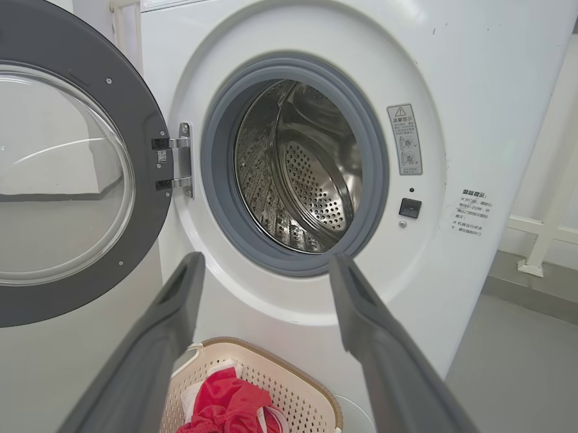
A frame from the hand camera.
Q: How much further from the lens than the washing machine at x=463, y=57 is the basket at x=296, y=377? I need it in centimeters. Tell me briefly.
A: Estimated 22.7 centimetres.
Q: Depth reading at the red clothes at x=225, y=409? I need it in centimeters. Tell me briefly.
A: 45.8 centimetres or so.
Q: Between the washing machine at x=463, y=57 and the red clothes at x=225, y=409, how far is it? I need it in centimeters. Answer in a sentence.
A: That's roughly 52.7 centimetres.
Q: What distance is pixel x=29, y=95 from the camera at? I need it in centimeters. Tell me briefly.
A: 33.5 centimetres.
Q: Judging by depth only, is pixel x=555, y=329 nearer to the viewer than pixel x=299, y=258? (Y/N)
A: N.
